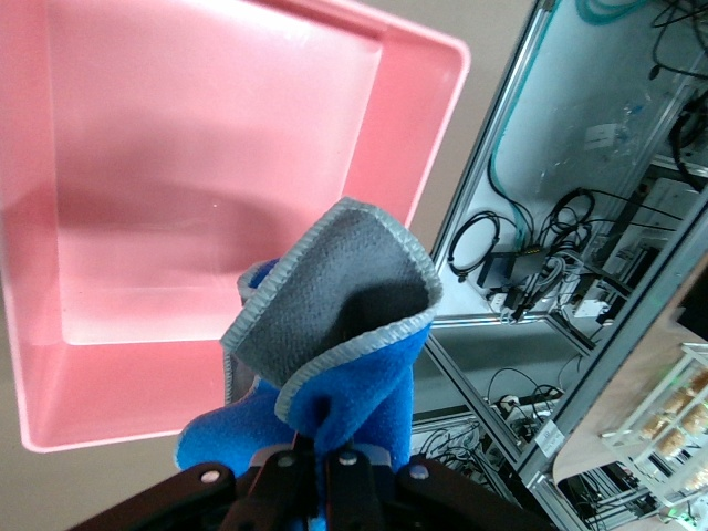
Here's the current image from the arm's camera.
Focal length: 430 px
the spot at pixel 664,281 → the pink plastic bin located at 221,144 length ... 0.837 m.
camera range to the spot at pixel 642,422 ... 1.019 m.
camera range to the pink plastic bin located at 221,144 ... 0.326 m.
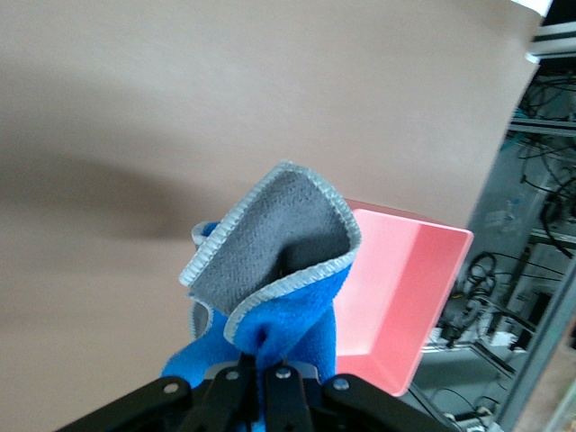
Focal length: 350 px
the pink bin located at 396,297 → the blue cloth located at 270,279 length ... 0.573 m.
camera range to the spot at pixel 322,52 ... 0.456 m.
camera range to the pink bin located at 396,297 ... 0.663 m.
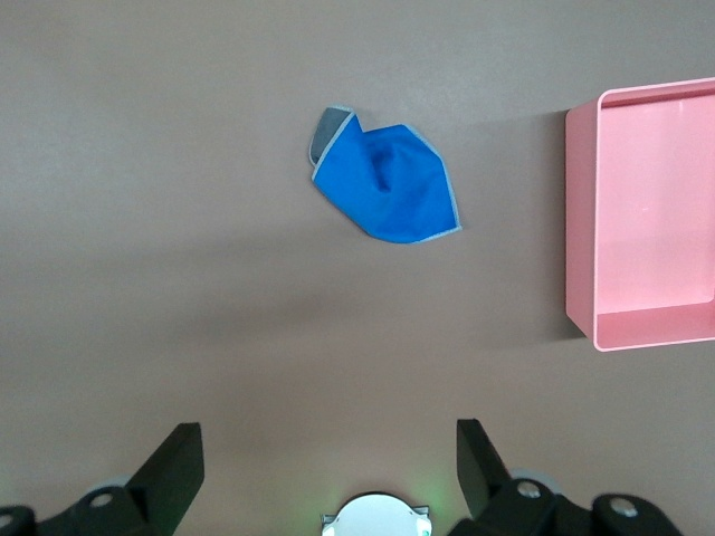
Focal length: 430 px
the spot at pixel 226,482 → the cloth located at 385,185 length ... 0.571 m.
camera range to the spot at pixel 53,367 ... 0.686 m.
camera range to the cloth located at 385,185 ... 0.559 m.
